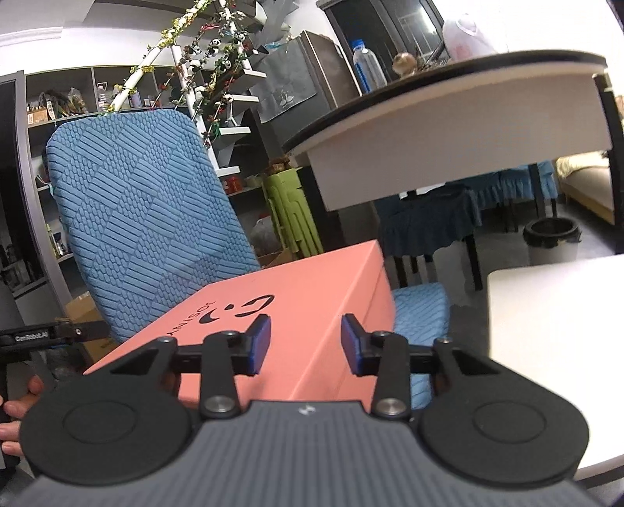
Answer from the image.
### What's the distance from my viewpoint to the point at (244, 101)?
1. 93.2 cm
2. 248.9 cm
3. 152.3 cm
4. 406.6 cm
3

### Which is closer to where the photo was taken from, the point at (77, 171) or the point at (195, 246)?
1. the point at (195, 246)
2. the point at (77, 171)
2

### What is the distance between the camera and the point at (270, 134)?
1. 327.3 cm
2. 204.9 cm
2

### Let me know the depth of the point at (403, 399).
1. 5.9 cm
2. 8.7 cm
1

### The point at (300, 122) or the point at (355, 165): which one is farther away from the camera?
1. the point at (355, 165)
2. the point at (300, 122)
2

